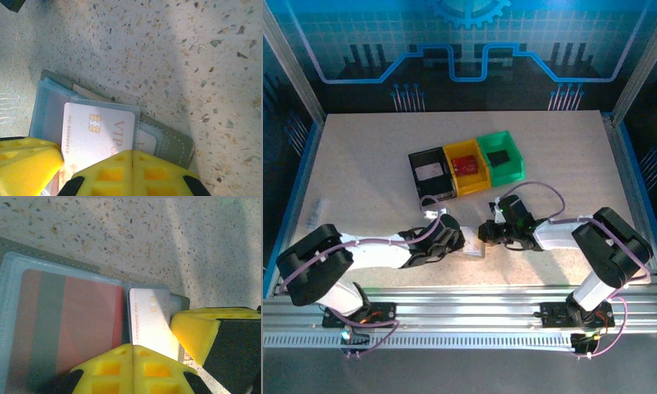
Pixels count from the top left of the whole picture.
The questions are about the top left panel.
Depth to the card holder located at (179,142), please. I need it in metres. 0.080 m
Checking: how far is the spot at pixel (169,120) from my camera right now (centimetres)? 8.6 cm
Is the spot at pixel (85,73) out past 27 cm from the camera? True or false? false
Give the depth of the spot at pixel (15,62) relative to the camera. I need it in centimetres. 26.8 cm
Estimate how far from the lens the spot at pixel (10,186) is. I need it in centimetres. 8.5 cm
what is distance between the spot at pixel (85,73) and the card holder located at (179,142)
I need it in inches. 3.7 in
